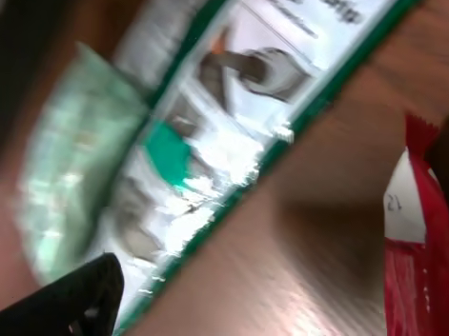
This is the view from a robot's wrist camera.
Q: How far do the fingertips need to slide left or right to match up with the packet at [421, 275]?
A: Right by 3.7 cm
